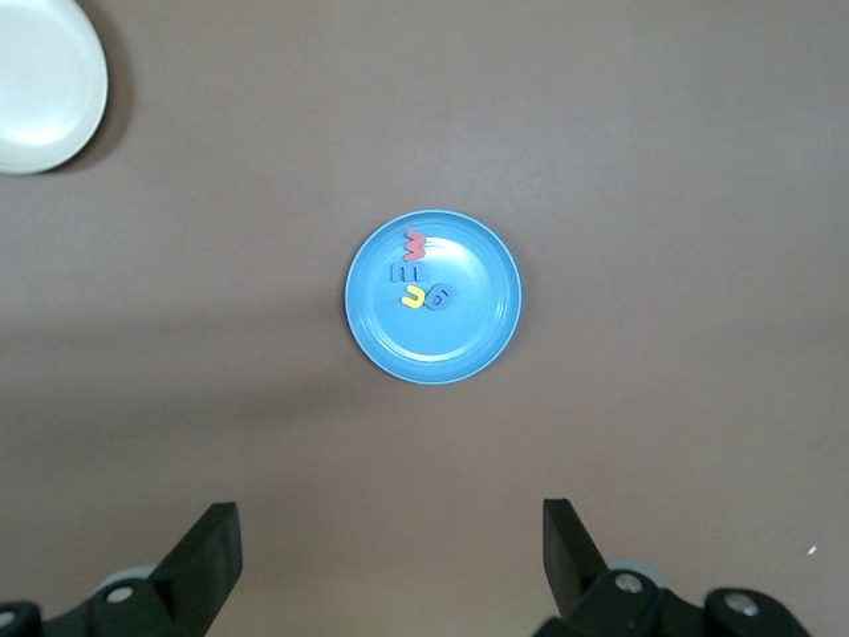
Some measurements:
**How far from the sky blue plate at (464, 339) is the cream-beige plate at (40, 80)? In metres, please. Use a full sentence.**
As the crow flies, the cream-beige plate at (40, 80) to the sky blue plate at (464, 339) is 0.532 meters.

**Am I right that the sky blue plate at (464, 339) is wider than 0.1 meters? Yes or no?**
Yes.

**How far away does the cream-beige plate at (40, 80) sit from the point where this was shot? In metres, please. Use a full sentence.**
The cream-beige plate at (40, 80) has a depth from the camera of 0.535 meters.

